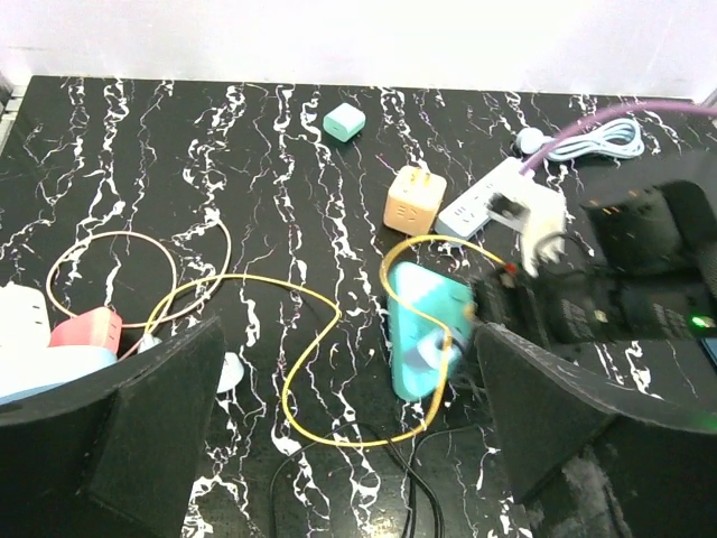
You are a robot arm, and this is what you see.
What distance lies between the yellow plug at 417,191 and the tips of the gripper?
Distance is 37.1 cm.
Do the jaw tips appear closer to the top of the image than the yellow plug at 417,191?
No.
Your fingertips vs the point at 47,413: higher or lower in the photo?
The fingertips are higher in the photo.
